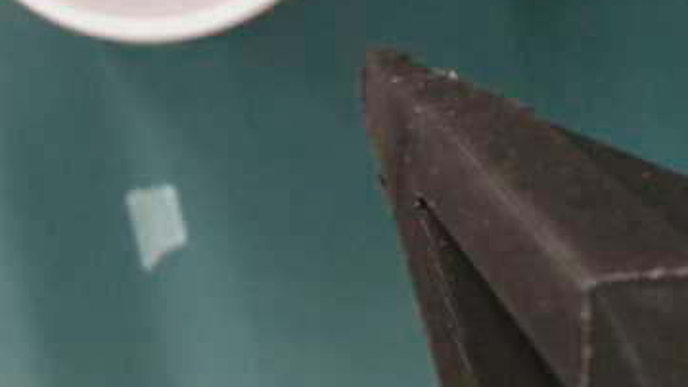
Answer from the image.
How wide do my fingers need to spread to hold the small white scrap at (154, 207) in inches? Digits only.
0.5
distance from camera to the small white scrap at (154, 207) in inches? Digits only.
12.0
